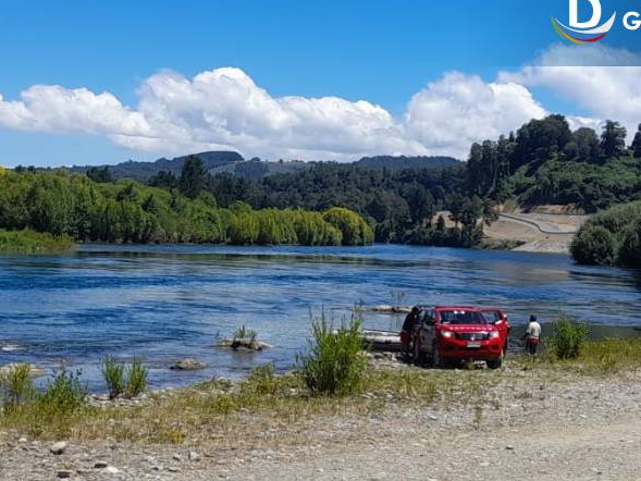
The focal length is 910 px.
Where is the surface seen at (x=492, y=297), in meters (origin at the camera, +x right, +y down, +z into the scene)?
(14.14, 4.70, 74.91)

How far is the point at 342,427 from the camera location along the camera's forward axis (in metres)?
18.2

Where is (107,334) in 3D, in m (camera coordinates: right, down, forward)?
(-10.32, 4.56, 44.28)

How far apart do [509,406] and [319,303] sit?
44.2 metres

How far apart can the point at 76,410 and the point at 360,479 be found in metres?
8.60

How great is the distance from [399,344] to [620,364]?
10103 mm

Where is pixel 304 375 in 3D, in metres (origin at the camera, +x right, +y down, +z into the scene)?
(-0.41, 3.44, 23.22)

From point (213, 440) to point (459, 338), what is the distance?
15.7m

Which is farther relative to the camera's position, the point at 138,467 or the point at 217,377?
the point at 217,377

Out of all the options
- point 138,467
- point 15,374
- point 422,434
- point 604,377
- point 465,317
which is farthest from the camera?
point 465,317

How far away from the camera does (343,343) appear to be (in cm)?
2251

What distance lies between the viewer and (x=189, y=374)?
32.2 meters

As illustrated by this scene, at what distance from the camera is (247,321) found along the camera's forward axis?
5235 centimetres

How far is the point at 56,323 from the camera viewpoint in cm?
4772

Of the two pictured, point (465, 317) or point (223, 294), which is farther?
point (223, 294)

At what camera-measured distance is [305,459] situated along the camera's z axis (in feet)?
48.9

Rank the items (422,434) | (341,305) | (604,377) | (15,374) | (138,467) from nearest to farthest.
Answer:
(138,467) → (422,434) → (15,374) → (604,377) → (341,305)

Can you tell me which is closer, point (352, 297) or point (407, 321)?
point (407, 321)

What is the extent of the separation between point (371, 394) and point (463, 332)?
9096 mm

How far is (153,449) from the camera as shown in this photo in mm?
15510

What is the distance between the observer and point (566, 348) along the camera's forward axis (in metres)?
33.8

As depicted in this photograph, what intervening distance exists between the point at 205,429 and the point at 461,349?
48.2 feet

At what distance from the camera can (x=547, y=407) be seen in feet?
68.1
